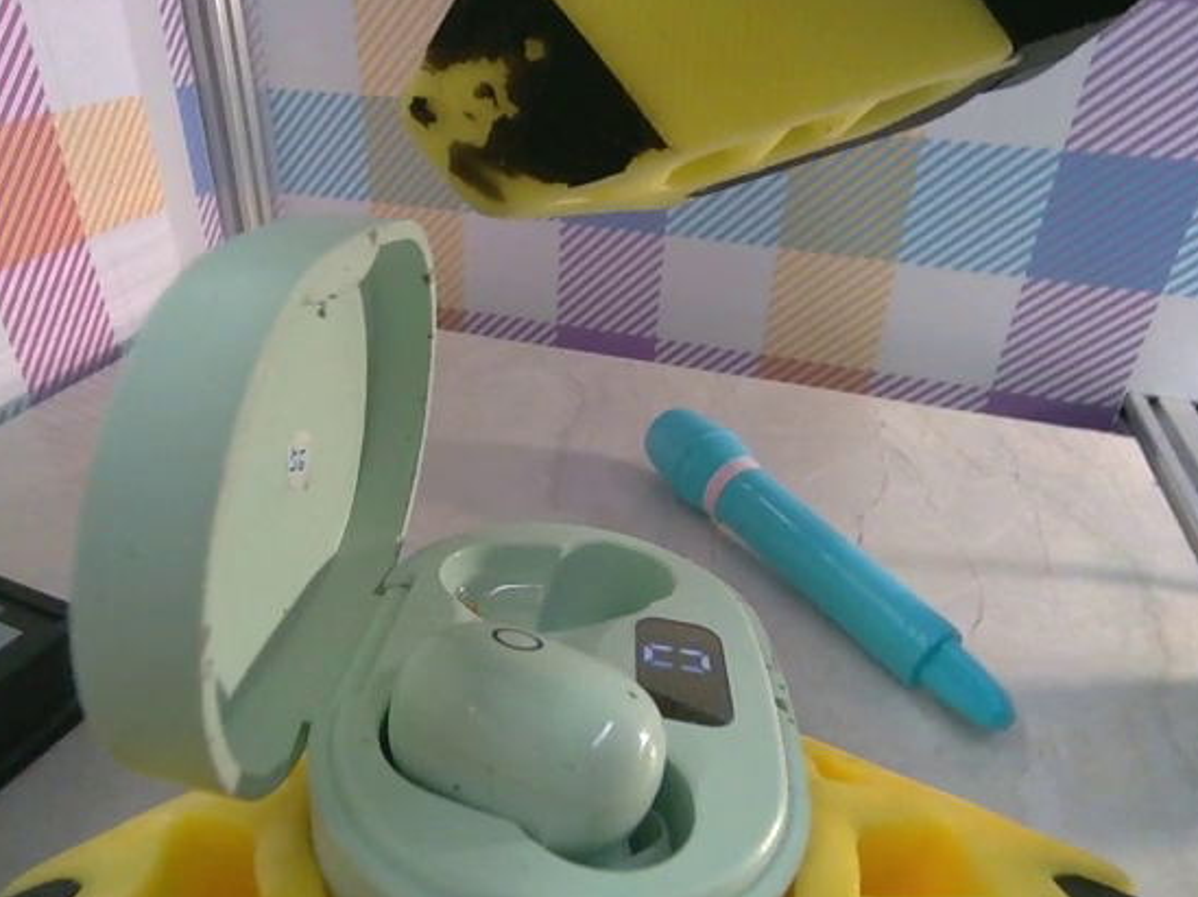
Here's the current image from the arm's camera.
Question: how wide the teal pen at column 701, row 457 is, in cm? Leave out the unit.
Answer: 3.3

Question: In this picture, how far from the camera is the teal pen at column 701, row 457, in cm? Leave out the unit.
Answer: 46.0

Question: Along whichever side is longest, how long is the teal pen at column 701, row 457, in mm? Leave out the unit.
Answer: 233

